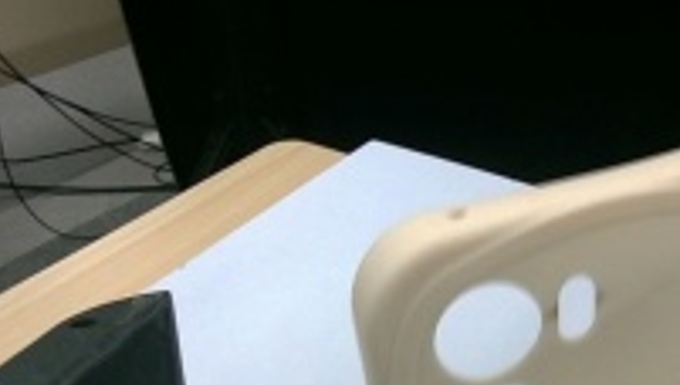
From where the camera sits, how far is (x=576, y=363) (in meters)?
0.124

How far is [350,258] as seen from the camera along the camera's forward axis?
0.464 m

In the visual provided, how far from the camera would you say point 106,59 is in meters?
2.644

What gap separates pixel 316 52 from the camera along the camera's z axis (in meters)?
1.387

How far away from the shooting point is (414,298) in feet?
0.367

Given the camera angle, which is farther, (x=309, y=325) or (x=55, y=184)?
(x=55, y=184)

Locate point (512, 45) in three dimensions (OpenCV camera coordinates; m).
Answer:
(0.259, -0.220, 1.096)

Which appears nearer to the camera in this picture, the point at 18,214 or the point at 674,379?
the point at 674,379

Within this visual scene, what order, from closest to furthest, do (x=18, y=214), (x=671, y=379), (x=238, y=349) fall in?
(x=671, y=379), (x=238, y=349), (x=18, y=214)

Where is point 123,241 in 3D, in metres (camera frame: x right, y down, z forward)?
(-0.145, 0.036, 0.541)

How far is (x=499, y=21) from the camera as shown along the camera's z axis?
3.595 feet

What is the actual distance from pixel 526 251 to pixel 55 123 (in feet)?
7.501

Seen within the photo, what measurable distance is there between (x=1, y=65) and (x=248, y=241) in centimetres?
130.8

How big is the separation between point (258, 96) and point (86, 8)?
53.4 cm

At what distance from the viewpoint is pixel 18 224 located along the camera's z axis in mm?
1851

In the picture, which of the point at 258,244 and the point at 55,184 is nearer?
the point at 258,244

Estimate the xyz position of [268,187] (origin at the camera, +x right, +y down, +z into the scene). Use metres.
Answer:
(-0.052, -0.003, 0.589)

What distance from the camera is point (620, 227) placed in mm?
115

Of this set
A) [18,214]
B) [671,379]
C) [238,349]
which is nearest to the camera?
[671,379]

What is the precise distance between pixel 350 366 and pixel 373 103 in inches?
39.53

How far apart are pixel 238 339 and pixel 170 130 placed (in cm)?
110.7

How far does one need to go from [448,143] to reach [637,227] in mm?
1173

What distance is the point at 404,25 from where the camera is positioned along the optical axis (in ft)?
4.010
